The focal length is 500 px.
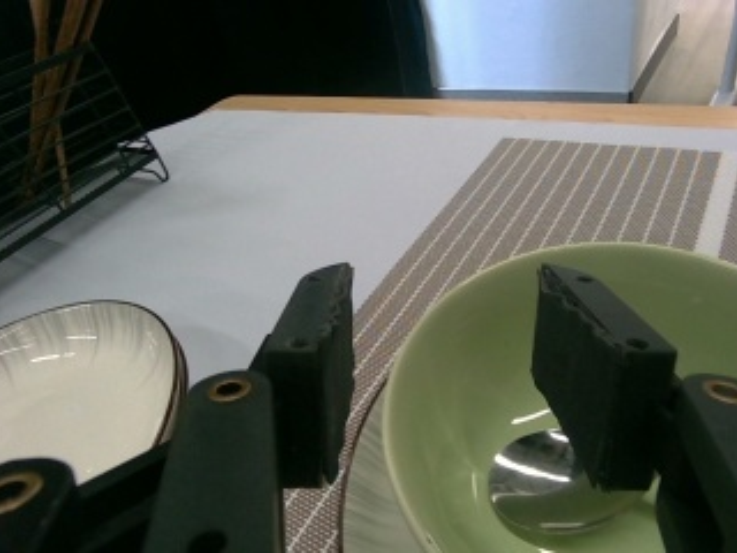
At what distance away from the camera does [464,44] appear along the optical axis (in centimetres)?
183.4

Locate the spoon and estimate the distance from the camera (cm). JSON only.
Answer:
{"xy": [537, 475], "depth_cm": 15.9}

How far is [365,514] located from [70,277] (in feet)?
1.091

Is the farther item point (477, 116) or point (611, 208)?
point (477, 116)

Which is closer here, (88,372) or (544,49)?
(88,372)

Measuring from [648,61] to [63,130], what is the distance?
191.3 cm

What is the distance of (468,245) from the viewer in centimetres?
29.9

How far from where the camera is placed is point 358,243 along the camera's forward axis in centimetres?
33.2

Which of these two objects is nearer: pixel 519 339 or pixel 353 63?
pixel 519 339

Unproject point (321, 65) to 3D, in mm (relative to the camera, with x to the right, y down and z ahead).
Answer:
(-149, -678, 1618)

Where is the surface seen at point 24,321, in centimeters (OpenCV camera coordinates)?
(-18.8, 2.5, 28.6)

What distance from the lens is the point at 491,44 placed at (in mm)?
1769

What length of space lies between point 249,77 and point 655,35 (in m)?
1.449

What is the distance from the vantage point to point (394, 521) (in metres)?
0.168

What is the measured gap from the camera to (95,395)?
0.265m

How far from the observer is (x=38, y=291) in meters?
0.391

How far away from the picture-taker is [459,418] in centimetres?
17.0

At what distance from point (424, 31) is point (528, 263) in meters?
1.944
